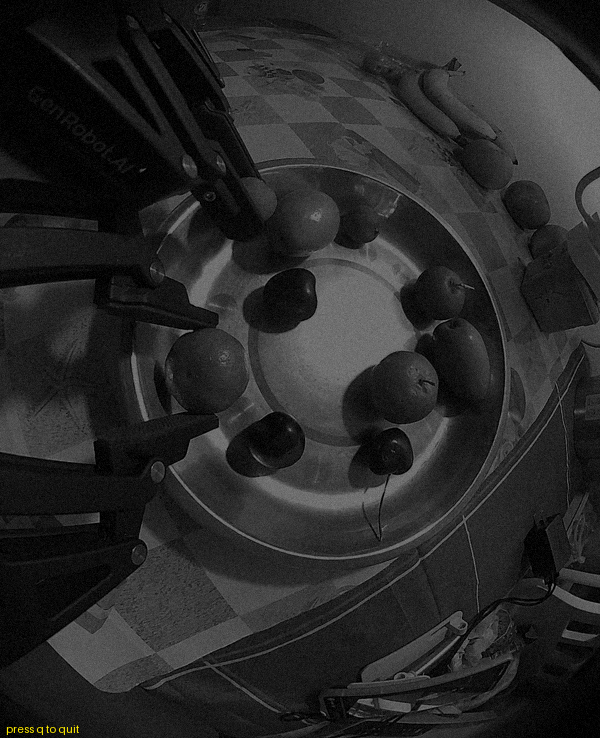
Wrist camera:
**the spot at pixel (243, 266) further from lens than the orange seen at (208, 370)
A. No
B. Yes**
B

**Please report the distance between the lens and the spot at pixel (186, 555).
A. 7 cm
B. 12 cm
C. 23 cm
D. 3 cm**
B

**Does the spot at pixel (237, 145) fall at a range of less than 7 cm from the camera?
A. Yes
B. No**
B

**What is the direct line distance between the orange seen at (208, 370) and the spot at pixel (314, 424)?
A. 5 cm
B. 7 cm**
B

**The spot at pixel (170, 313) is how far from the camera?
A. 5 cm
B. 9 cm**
B

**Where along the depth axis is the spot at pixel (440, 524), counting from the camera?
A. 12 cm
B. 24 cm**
A

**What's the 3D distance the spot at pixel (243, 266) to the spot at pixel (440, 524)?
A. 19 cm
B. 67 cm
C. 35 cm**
A

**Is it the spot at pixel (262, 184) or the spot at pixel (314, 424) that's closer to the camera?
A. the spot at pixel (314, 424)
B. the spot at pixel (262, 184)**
B

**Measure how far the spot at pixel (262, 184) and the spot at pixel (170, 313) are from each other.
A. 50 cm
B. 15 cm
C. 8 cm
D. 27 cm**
C

